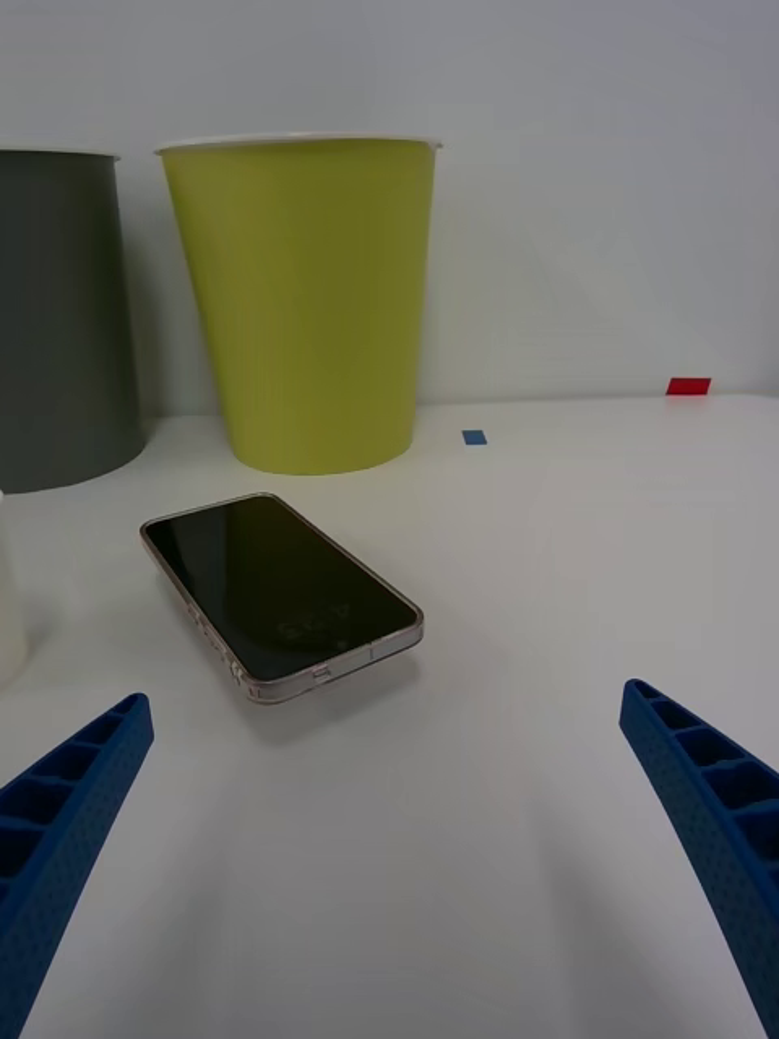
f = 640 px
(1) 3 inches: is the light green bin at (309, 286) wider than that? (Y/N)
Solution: Y
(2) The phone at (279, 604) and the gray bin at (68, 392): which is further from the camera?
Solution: The farther one is the gray bin.
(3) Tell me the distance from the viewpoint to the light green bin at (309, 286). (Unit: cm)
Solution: It's 42.5 centimetres away.
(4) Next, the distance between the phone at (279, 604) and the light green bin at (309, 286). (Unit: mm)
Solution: 246 millimetres or so.
